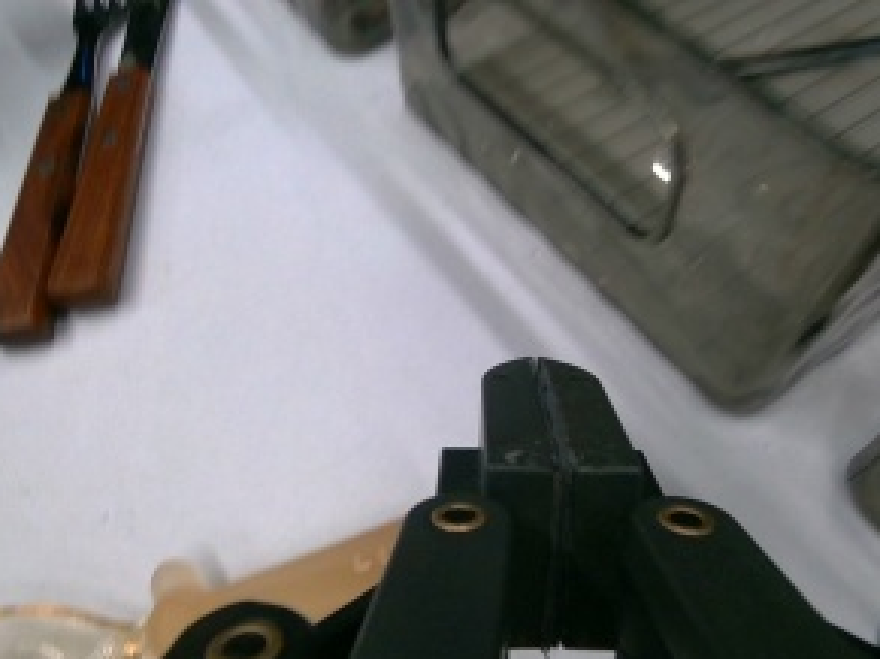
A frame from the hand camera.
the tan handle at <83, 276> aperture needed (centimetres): 1.6
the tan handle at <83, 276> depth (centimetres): 17.4
